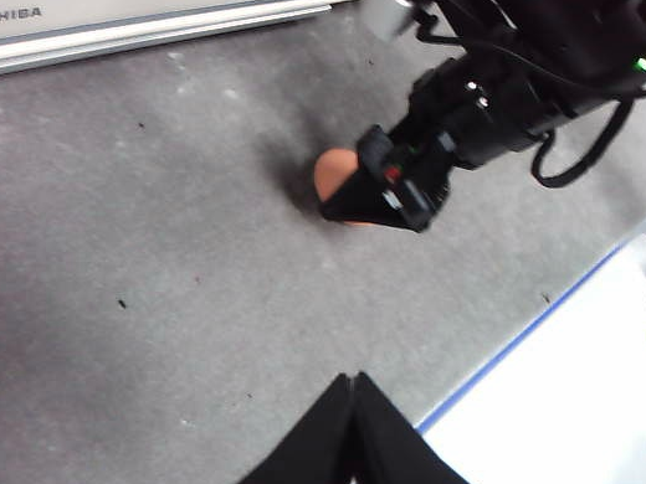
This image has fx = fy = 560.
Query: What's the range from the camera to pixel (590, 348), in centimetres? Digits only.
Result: 44.2
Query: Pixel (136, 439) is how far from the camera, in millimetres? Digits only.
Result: 285
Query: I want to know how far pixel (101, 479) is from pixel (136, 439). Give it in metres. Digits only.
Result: 0.023
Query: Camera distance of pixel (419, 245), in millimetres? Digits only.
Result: 419
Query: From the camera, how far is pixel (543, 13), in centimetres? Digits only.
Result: 23.6
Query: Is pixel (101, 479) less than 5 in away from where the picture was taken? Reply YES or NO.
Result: NO.
